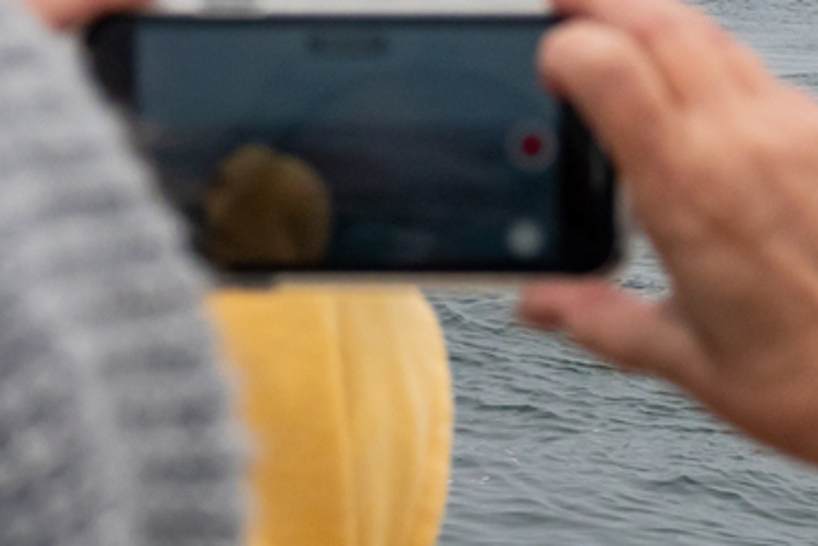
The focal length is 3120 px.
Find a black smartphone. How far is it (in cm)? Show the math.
Location: (363, 135)
Opposite edges: (95, 73), (614, 188)
Apparent size = √((614 - 95)² + (188 - 73)²) = 532 px
True size ≈ 14.3 cm
Depth = focal length × true size / apparent size = 3120 × 14.3 / 532 = 83.9 cm
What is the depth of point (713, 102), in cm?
76.0
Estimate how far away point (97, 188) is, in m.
0.633
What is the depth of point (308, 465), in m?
0.890
